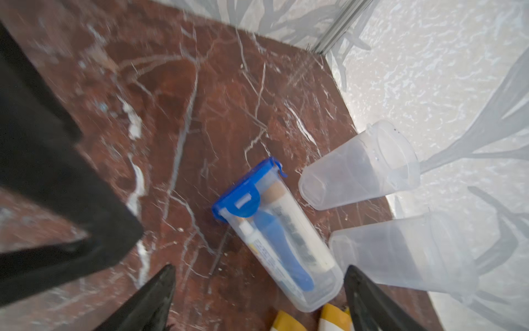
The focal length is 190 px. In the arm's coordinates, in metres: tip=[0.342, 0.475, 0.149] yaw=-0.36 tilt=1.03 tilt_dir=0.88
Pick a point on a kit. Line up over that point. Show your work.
Kit: at (285, 258)
Going straight down, the gripper lands at: (199, 270)
Error right in the picture ≈ 0.077 m
Error up in the picture ≈ 0.013 m
Picture right, in the arm's axes = (cos(yaw), sin(yaw)) = (cos(-0.36), sin(-0.36)) = (0.936, -0.352)
Picture up, in the arm's axes = (-sin(yaw), cos(yaw)) = (0.352, 0.936)
Move = error right × picture right + error up × picture up = 0.077 × (0.936, -0.352) + 0.013 × (0.352, 0.936) = (0.077, -0.015) m
New position = tip + move = (0.342, 0.475) + (0.077, -0.015) = (0.419, 0.460) m
Length of the move = √(0.077² + (-0.015)²) = 0.078 m
Lined up before moving (within 0.02 m)? 0.078 ≥ 0.02, so no
